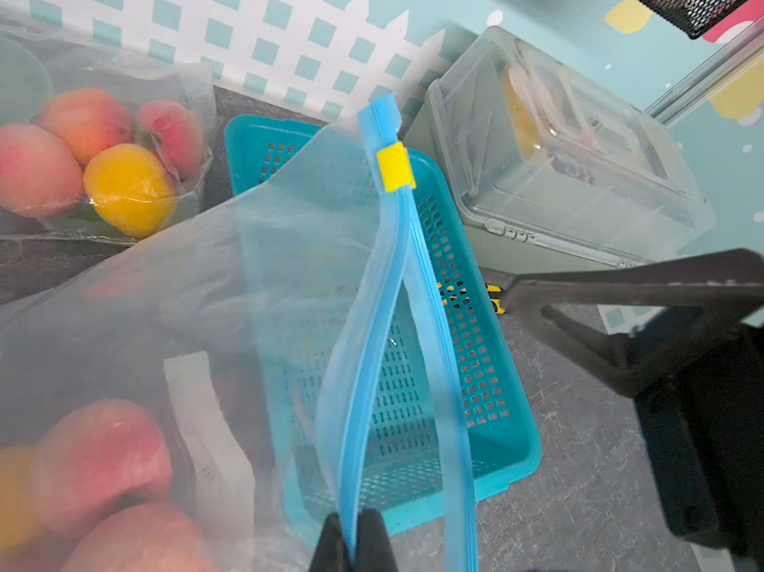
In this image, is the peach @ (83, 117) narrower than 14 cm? yes
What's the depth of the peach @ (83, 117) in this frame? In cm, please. 37.4
